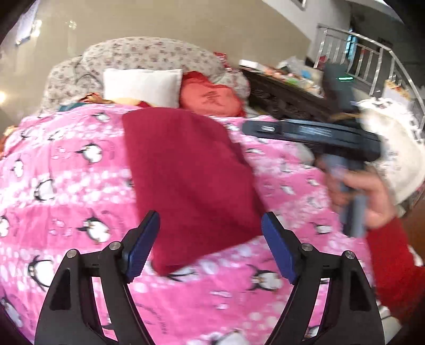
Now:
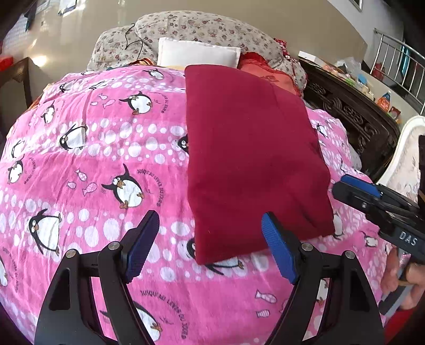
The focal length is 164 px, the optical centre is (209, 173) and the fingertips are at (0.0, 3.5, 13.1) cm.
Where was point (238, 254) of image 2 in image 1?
[190, 263]
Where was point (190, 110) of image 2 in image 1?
[129, 159]
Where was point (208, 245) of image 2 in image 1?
[165, 260]
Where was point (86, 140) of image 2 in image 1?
[55, 191]
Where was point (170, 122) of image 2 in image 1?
[119, 167]
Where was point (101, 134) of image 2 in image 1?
[67, 185]
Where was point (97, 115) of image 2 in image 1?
[60, 168]
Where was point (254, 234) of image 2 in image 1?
[202, 246]
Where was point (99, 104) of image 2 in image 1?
[60, 158]
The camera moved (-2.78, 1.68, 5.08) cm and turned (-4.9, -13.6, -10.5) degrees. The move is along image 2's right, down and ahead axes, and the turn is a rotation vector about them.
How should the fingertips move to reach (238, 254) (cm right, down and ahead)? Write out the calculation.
In image 1: (190, 263)
Lens distortion: too large to triangulate
Depth by eye ≈ 14.7 cm
Right of the camera ≈ 2.8 cm
Down from the camera ≈ 8.0 cm
From the fingertips = (right, down, depth) − fingertips = (2.8, 8.0, 14.7) − (0.0, 3.5, 13.1) = (2.8, 4.5, 1.6) cm
Between the fingers? no
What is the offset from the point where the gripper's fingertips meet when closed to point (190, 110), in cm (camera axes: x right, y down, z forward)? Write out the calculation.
In image 1: (129, 159)
Lens distortion: small
With the camera's turn undone = (129, 159) rotated by (4.9, 13.6, 10.5) degrees = (177, 136)
Parallax in y = 136 − 110 = 26 px
Pixels from centre = 136 − 173 = -37 px
Depth = (focal length × move down − pixels from centre × move ahead) ÷ parallax = (164 × 1.68 − (-37) × 5.08) ÷ 26 = (275.52 − (-187.96)) ÷ 26 = 463.48 ÷ 26 = 17.8 cm
Right of the camera ≈ -2.3 cm
Down from the camera ≈ -7.3 cm
From the fingertips = (right, down, depth) − fingertips = (-2.3, -7.3, 17.8) − (0.0, 3.5, 13.1) = (-2.3, -10.8, 4.7) cm
Between the fingers? no
